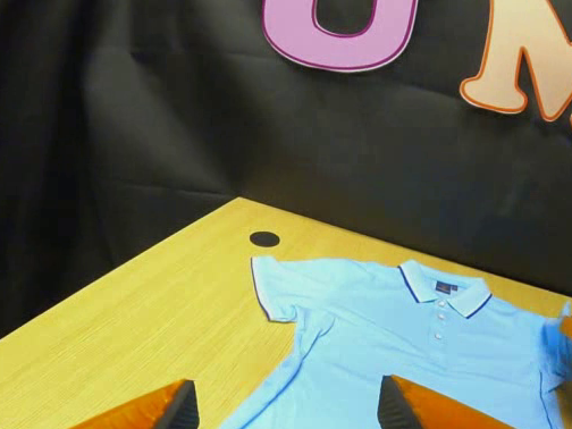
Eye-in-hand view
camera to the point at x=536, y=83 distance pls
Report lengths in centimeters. 44.1cm
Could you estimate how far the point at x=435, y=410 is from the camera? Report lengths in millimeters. 108mm
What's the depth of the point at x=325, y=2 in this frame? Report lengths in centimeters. 53.6cm
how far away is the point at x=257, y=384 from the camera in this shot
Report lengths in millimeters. 343mm
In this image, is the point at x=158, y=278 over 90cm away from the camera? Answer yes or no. no
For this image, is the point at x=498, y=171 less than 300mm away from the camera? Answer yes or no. no
